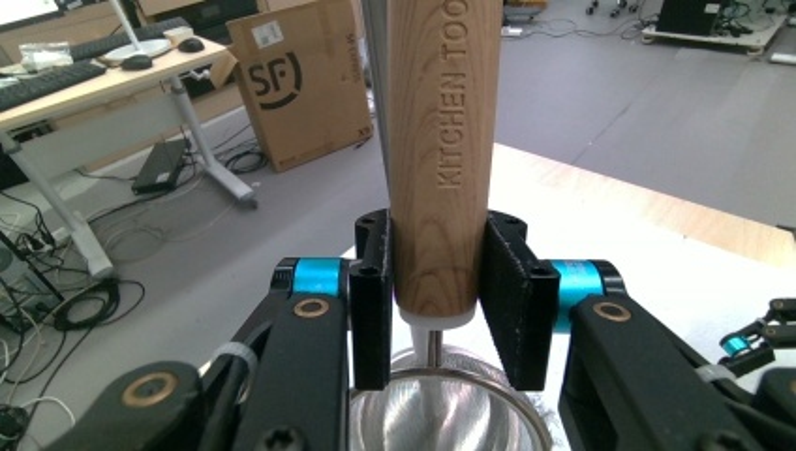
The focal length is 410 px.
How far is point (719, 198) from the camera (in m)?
1.47
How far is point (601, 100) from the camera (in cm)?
210.9
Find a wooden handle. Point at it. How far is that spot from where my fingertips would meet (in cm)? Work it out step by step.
Where the fingertips would meet: at (432, 252), depth ≈ 11.4 cm
Wooden handle: at (443, 31), depth ≈ 8.0 cm
Ahead = object depth − fingertip depth = 8.0 − 11.4 = -3.4 cm
Right of the fingertips ≈ -0.1 cm
Down from the fingertips ≈ -4.6 cm
Straight-line distance = √(ahead² + right² + down²) = √((-3.4)² + (-0.1)² + (-4.6)²) = 5.7 cm
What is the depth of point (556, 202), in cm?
56.9
